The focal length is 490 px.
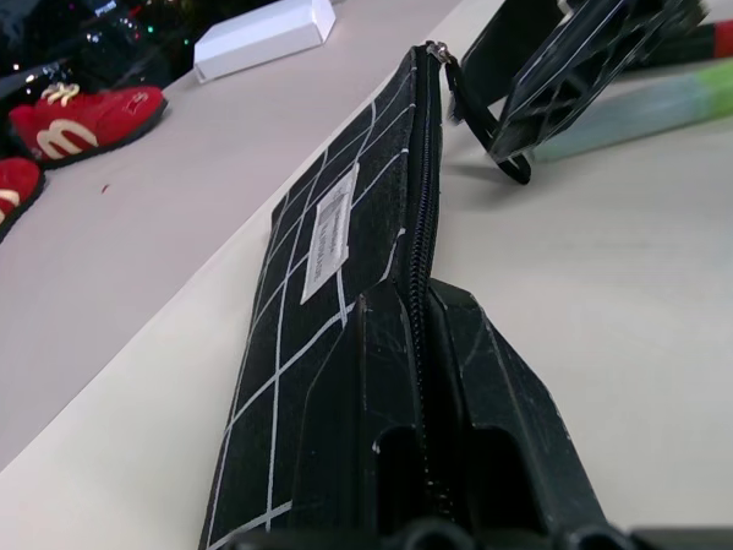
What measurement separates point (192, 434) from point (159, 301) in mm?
112

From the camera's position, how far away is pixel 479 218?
22.2 cm

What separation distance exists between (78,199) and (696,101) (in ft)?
1.661

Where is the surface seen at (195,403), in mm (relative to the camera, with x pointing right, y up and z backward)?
(-74, -56, -212)

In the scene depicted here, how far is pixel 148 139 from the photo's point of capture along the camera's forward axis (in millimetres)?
541

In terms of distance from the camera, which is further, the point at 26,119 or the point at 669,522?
the point at 26,119

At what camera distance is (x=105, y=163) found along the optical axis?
1.746 ft

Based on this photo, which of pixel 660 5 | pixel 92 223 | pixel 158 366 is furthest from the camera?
pixel 92 223

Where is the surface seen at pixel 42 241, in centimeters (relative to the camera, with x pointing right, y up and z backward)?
(-28.8, 3.0, -43.4)

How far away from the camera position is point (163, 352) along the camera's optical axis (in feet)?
0.815

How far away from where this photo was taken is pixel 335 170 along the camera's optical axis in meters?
0.212

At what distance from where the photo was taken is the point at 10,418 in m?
0.258

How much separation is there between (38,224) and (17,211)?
54 mm

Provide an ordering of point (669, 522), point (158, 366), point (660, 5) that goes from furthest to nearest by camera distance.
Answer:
point (158, 366) > point (660, 5) > point (669, 522)

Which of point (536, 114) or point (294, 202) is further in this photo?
point (294, 202)

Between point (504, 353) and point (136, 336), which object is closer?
point (504, 353)

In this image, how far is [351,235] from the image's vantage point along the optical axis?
0.150m

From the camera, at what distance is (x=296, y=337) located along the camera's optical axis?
0.143 meters

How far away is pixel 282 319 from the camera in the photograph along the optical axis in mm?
162

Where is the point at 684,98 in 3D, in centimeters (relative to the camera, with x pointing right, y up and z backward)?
(14.4, 8.0, -21.5)

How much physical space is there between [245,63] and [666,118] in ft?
1.676

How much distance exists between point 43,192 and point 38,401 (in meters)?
0.368

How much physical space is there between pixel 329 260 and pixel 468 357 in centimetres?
9.1
